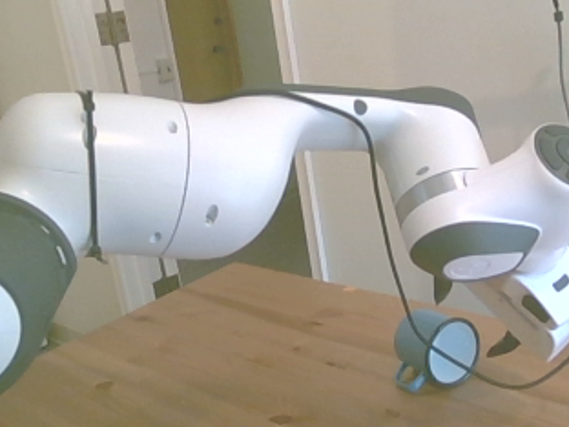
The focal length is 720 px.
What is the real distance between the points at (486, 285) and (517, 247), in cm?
18.0
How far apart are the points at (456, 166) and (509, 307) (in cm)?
21.6
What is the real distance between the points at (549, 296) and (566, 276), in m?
0.028
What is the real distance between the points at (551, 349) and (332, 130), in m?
0.321
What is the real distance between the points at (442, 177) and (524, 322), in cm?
22.7
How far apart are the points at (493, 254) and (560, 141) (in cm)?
10.8
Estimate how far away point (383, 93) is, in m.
0.630
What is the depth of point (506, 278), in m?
0.683
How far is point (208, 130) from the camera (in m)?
0.454
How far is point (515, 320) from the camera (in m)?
0.746
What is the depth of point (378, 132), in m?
0.631
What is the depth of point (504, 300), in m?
0.745
